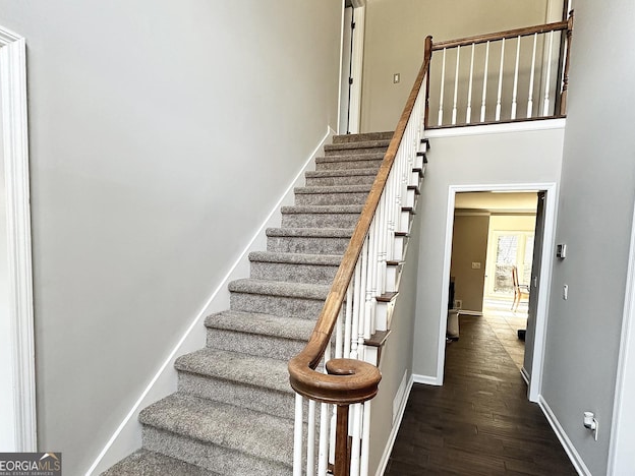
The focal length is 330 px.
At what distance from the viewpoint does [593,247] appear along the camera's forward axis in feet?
7.02

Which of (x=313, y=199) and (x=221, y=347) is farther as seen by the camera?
(x=313, y=199)

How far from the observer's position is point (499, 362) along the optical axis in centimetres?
420

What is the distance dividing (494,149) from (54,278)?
3.52 metres

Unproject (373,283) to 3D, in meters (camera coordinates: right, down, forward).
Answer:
(0.29, 0.24, 1.71)

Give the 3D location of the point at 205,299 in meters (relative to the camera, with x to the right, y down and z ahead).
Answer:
(-0.74, 0.41, 2.17)

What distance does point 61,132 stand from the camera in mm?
1317

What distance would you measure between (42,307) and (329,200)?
7.35ft

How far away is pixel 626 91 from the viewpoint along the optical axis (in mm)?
1863

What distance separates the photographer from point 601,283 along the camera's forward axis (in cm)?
199

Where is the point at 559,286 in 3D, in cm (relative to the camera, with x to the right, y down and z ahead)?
(201, 40, 273)

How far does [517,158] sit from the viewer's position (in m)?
3.12

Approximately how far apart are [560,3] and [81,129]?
16.0 feet

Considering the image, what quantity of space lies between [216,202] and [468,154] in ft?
8.27

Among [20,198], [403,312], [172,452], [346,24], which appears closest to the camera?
[20,198]

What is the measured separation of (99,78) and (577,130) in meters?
3.23

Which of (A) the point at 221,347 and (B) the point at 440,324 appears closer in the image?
(A) the point at 221,347

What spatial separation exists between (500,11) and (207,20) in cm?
415

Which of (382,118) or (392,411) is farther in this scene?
(382,118)

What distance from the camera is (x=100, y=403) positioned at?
152cm

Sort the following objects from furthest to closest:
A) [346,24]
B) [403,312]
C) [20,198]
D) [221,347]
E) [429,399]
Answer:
[346,24], [429,399], [403,312], [221,347], [20,198]

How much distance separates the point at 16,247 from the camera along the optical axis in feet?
3.83

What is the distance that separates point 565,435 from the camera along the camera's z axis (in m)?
2.41
